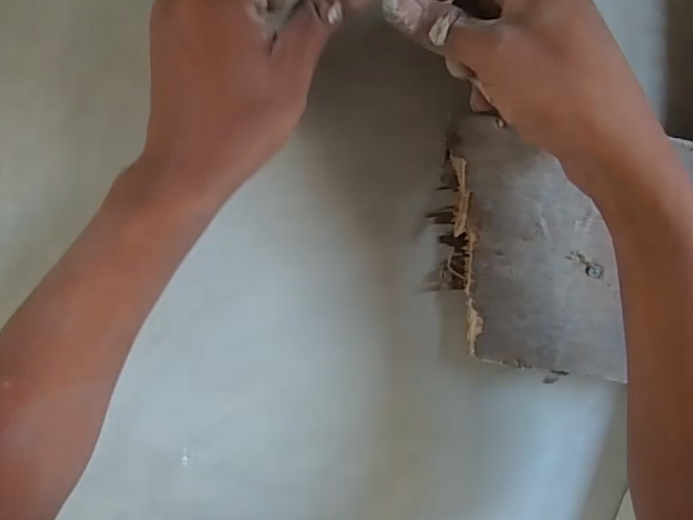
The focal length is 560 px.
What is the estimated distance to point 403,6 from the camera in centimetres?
22.3

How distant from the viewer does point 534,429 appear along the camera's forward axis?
0.35 m

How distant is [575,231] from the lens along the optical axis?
0.28 m

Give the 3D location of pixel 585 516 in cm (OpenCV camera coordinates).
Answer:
(19.7, 19.7, 38.7)

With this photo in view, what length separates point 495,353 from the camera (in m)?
0.32

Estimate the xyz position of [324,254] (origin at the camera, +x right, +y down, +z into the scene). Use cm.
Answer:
(-1.3, -0.3, 32.7)

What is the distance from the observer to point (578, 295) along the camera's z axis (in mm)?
293

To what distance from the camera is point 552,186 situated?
27.8 centimetres

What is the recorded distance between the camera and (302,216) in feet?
1.05

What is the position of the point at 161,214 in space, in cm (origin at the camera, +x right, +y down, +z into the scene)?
(-7.5, -2.0, 22.2)

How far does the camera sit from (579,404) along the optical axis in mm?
345

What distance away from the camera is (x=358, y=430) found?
36.8 centimetres
